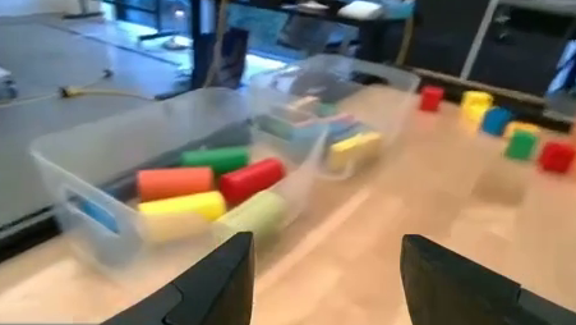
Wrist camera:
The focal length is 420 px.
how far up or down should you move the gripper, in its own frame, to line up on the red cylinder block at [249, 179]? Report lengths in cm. down: 6.5 centimeters
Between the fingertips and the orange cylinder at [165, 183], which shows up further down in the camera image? the fingertips
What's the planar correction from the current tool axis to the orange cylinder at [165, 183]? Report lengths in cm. left: 10.7 centimeters; down: 6.4 centimeters
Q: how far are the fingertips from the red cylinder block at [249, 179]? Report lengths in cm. 25.3 centimeters
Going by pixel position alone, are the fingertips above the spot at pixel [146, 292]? yes
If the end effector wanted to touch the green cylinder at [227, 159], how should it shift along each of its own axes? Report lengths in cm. left: 6.0 centimeters; down: 5.5 centimeters; forward: 27.0 centimeters
